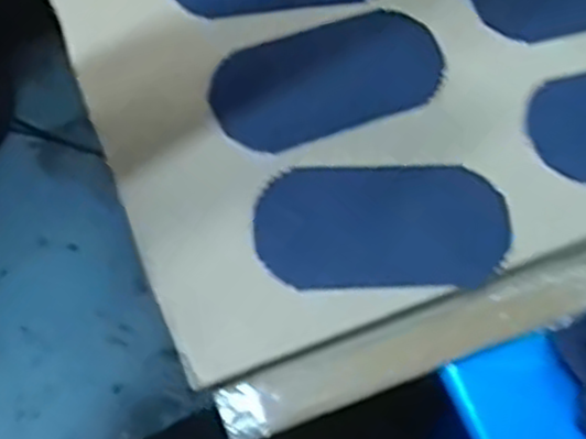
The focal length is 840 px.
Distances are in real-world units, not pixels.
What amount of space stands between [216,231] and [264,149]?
53 millimetres

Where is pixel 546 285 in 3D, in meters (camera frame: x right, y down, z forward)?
(0.136, 0.035, 0.460)

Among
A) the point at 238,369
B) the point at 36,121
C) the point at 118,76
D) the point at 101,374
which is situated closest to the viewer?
the point at 238,369

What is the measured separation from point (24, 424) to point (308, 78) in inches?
32.22

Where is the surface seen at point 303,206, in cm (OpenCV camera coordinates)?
(0.5, -0.7, 44.1)

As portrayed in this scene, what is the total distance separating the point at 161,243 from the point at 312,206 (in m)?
0.081

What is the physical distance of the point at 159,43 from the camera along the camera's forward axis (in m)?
0.466

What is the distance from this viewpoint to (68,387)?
1.135m

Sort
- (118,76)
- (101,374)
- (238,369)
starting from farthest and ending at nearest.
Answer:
1. (101,374)
2. (118,76)
3. (238,369)

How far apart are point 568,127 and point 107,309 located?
0.830 meters

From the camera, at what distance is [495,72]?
47.8 cm

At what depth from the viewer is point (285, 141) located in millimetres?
451

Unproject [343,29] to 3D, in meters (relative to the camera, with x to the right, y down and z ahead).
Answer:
(0.029, -0.109, 0.479)

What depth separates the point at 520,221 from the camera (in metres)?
0.450

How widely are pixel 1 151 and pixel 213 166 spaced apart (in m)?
0.913

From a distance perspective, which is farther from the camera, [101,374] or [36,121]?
[36,121]

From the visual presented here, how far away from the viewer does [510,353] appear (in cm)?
45.9

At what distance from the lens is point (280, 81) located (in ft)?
1.516

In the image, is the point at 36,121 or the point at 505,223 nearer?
the point at 505,223

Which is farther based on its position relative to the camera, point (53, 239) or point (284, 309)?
point (53, 239)

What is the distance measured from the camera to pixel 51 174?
1.257 metres

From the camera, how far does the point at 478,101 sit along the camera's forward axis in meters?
0.471

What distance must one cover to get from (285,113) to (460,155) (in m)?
0.098
